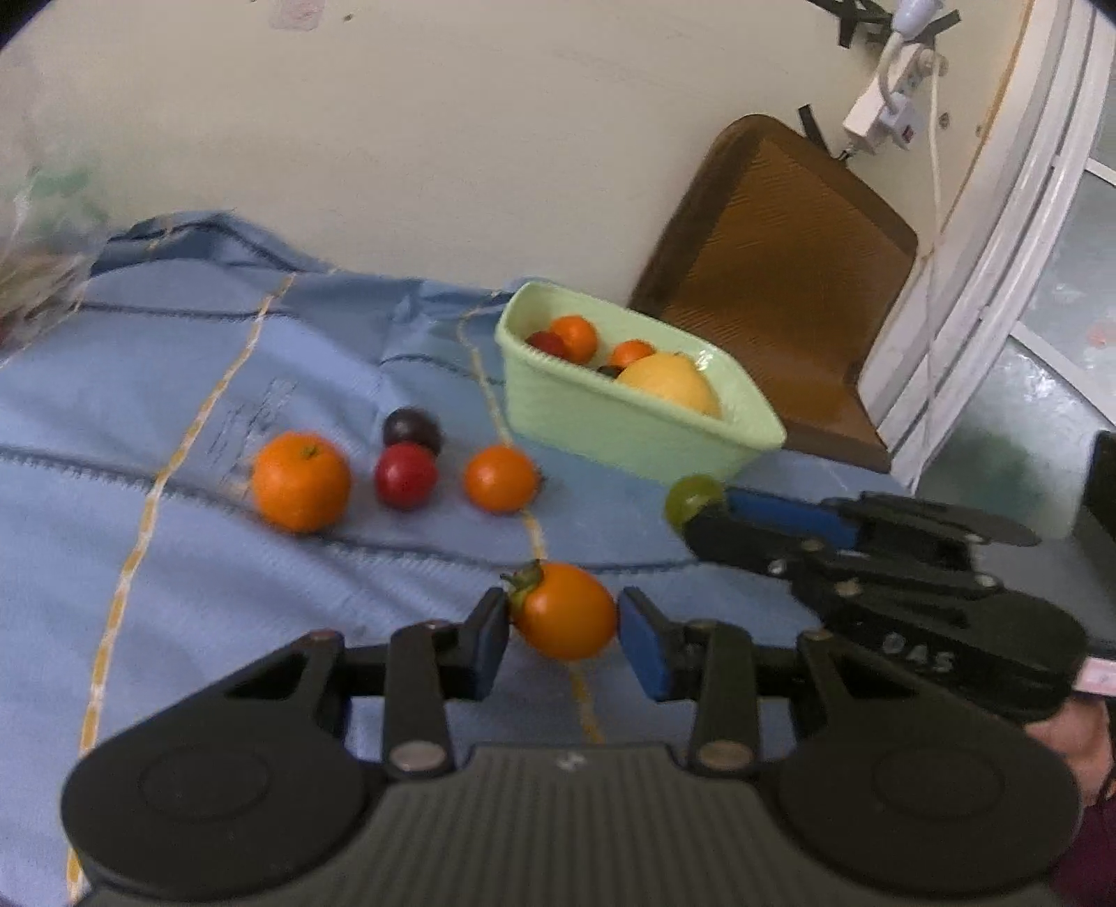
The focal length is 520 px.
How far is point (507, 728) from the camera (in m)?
0.143
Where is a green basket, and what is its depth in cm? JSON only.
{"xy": [559, 405], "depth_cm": 26.2}
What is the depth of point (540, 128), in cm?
33.0
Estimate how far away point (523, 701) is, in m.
0.153
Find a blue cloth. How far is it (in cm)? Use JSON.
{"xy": [130, 363], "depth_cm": 19.5}
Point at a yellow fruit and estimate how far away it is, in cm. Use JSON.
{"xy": [668, 376], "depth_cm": 27.2}
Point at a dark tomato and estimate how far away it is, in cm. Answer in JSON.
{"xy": [404, 476], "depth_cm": 19.3}
